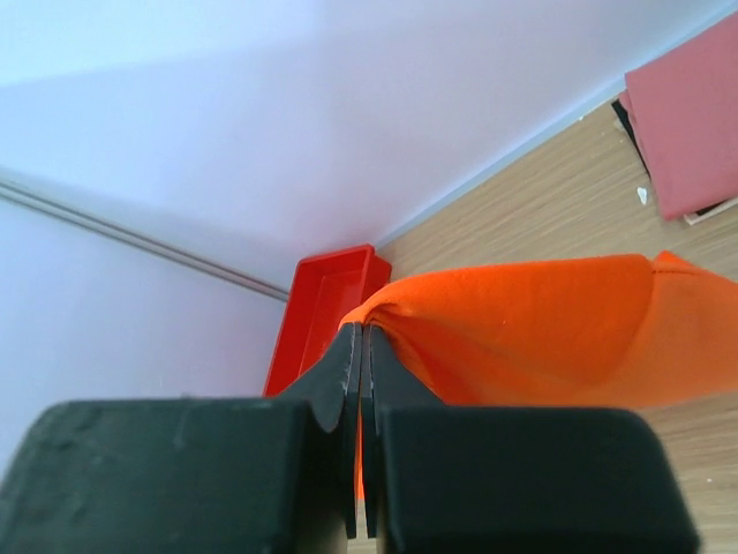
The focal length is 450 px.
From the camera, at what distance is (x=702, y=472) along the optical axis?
456mm

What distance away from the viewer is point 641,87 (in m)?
0.571

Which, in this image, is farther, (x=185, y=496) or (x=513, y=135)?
(x=513, y=135)

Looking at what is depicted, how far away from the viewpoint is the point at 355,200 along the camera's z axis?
3.077 feet

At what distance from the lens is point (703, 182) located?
1.608 ft

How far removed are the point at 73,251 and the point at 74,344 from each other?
0.197 meters

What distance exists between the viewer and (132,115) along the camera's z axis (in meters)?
0.745

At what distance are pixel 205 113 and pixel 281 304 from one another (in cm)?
59.1

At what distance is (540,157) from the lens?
75.6 centimetres

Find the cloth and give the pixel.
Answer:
(531, 335)

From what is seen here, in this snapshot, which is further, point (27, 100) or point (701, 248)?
point (27, 100)

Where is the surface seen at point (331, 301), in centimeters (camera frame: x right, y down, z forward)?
(-9.4, 6.1, 108.8)

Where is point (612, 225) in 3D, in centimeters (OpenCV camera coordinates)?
(33.4, -7.0, 61.8)

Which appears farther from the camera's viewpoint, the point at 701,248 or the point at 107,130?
the point at 107,130

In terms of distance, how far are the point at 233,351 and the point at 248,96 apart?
59.9 cm

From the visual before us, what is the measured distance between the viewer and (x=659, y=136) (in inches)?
21.24

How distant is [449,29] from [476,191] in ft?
0.968

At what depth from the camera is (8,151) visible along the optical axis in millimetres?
801
